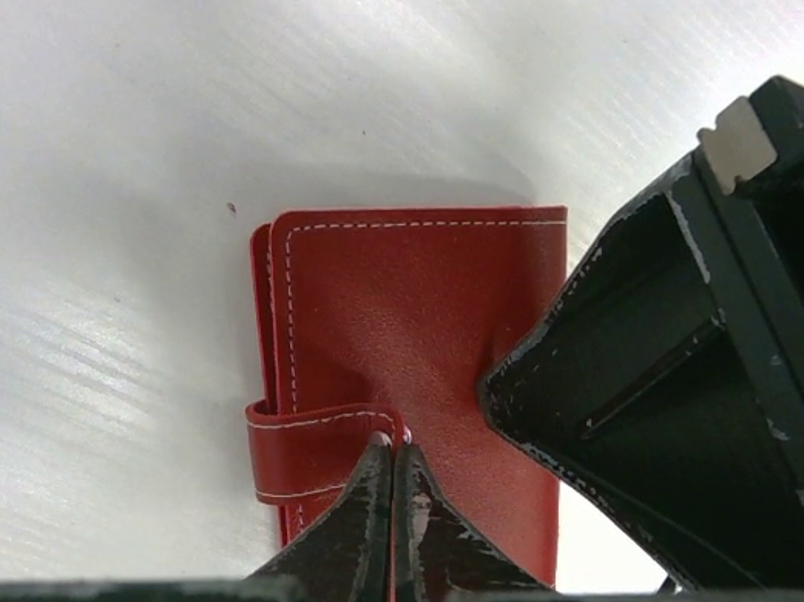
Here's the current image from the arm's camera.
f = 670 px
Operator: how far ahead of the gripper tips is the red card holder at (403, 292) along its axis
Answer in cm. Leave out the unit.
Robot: 2.8
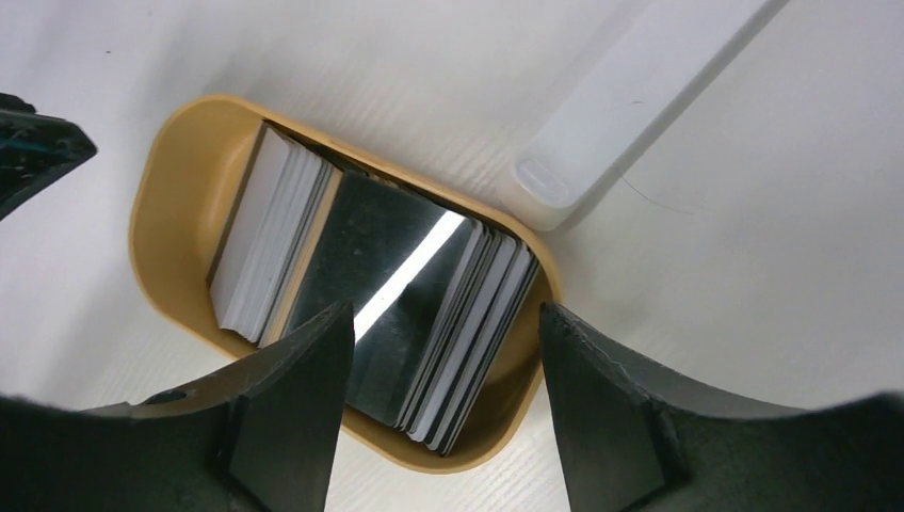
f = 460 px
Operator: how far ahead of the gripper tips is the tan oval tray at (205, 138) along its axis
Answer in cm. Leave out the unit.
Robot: 9.4
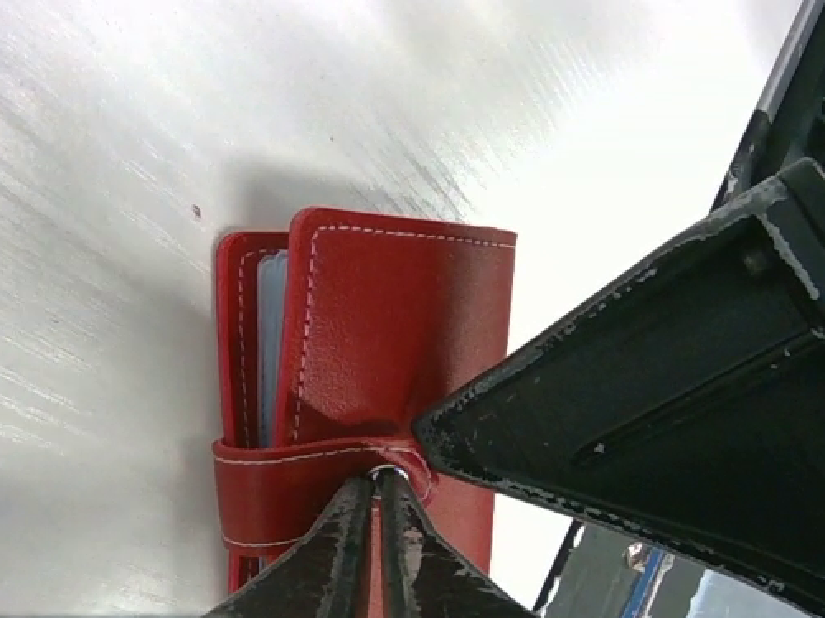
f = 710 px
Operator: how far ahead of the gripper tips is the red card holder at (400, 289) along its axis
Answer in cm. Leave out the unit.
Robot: 2.9
